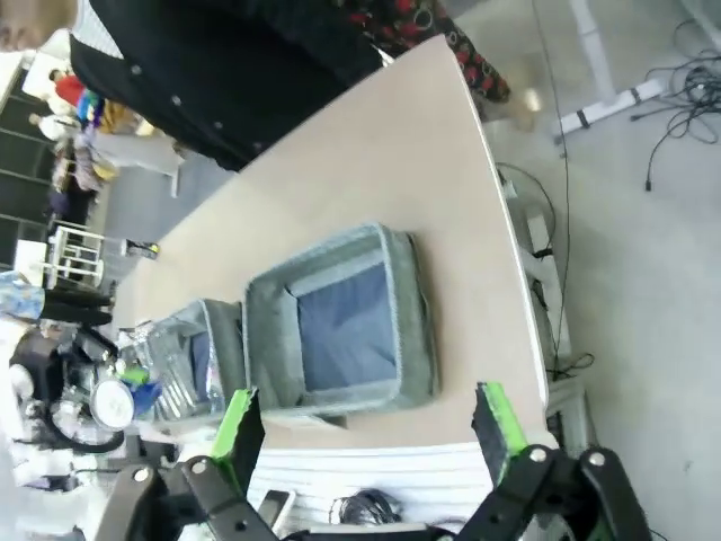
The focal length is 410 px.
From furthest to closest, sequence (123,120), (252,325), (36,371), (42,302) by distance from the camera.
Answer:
(42,302), (123,120), (252,325), (36,371)

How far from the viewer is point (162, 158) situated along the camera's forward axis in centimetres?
270.9

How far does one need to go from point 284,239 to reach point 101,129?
2327mm

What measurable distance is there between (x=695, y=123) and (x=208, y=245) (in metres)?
1.50

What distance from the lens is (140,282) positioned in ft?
3.99

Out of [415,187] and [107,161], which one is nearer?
[415,187]

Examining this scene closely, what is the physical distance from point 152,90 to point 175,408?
0.68m

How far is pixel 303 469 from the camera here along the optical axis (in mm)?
799

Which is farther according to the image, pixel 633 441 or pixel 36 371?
pixel 633 441

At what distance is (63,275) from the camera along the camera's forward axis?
434.2 centimetres

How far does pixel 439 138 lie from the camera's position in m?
0.54

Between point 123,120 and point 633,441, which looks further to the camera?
point 123,120

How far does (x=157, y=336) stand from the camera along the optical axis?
2.753 feet

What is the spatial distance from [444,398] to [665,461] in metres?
0.96

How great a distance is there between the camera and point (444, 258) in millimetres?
512

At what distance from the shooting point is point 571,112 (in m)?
1.23

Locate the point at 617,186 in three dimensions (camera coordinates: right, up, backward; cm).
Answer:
(82.5, 29.2, -110.3)

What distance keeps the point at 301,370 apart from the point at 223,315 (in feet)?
0.59

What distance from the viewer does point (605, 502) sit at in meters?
0.07

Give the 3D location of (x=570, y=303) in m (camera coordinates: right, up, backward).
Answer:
(0.660, -0.083, -1.162)

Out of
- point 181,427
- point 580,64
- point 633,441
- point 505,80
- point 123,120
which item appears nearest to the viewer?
point 181,427

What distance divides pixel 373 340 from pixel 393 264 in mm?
139

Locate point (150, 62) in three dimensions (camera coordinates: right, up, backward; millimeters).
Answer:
(-368, 376, -575)
